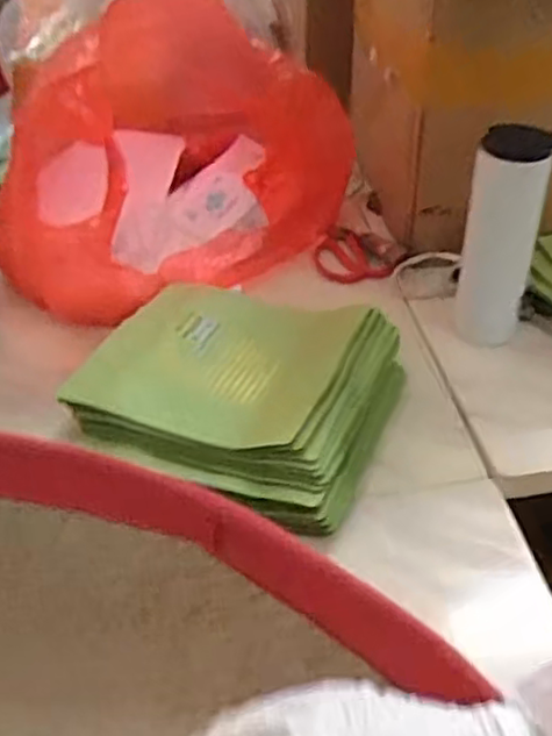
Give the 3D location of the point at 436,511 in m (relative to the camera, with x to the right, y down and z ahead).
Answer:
(0.137, 0.122, 0.685)

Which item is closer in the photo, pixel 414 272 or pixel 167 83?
pixel 414 272

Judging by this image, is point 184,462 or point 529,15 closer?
point 184,462

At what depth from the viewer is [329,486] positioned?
650mm

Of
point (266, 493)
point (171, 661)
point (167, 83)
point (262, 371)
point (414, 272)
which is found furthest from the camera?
point (167, 83)

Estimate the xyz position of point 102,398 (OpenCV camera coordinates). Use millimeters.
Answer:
(-150, 26, 710)

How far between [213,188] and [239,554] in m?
0.591

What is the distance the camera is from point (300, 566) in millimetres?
509

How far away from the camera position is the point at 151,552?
1.752ft

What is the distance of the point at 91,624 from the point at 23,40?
0.887 metres

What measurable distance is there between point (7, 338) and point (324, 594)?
483mm

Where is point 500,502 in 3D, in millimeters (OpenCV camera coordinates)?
(197, 118, 702)

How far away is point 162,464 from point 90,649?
190mm

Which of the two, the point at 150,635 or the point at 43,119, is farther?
the point at 43,119

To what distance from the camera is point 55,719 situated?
0.529 meters

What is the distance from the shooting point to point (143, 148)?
1.101 m

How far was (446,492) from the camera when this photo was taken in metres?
0.704

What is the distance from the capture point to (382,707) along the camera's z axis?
0.378 meters

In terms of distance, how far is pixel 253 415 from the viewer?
738 mm

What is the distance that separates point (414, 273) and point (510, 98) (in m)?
0.218

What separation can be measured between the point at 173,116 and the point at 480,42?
0.516 m

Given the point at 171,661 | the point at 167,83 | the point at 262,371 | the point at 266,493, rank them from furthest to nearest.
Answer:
1. the point at 167,83
2. the point at 262,371
3. the point at 266,493
4. the point at 171,661

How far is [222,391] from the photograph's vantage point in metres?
0.756
